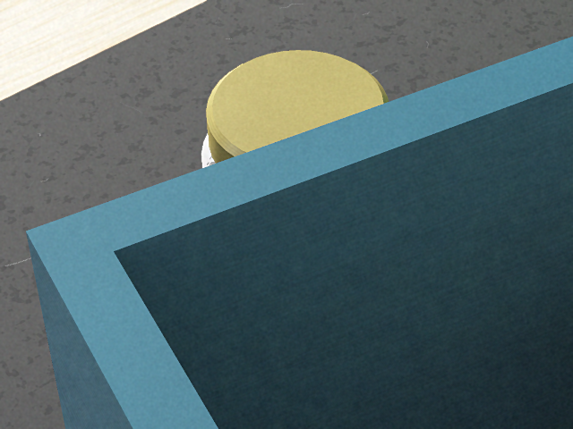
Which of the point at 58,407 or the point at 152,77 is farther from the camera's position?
the point at 152,77

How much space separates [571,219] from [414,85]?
308 mm

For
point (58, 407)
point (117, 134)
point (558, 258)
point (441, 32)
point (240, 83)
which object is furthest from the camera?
point (441, 32)

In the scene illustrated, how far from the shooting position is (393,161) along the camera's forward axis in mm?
330

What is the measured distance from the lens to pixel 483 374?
0.403 meters

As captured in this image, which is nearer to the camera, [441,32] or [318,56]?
[318,56]

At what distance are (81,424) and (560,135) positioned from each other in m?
0.126

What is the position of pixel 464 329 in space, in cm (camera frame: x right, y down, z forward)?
(4.4, 2.9, 38.5)

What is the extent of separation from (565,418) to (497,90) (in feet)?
0.446

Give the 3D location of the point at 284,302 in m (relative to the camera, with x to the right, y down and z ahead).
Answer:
(-0.001, 0.020, 0.344)

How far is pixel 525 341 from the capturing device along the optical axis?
1.320 ft

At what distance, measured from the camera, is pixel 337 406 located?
0.381 meters

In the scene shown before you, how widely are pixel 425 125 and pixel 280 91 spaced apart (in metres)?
0.146

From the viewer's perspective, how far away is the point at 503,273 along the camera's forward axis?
0.377 meters

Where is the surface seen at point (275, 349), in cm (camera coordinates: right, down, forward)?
(-0.3, 3.1, 35.4)

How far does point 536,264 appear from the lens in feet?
1.251

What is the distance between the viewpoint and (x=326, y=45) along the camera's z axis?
0.699 metres

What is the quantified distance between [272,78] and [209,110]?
23 mm

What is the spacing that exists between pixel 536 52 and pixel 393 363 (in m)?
0.086

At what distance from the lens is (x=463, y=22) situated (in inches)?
27.89

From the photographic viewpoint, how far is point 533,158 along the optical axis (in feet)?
1.156

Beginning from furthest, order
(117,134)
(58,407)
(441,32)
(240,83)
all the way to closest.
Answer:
1. (441,32)
2. (117,134)
3. (58,407)
4. (240,83)
